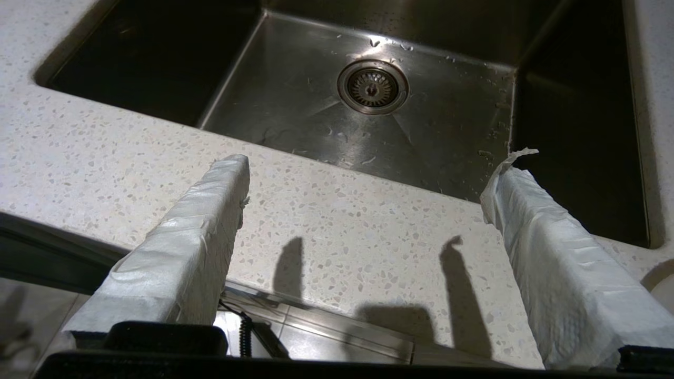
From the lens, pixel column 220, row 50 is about 53.4 cm away.
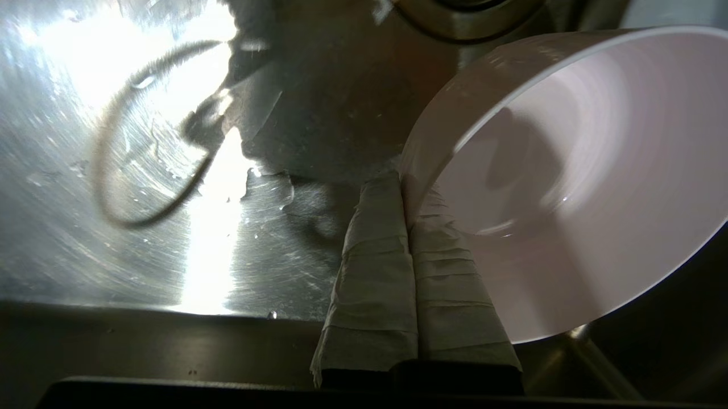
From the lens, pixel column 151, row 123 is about 21.5 cm away.
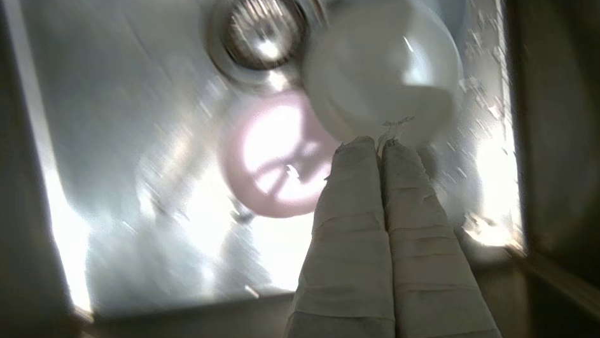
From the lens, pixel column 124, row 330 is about 40.1 cm away.
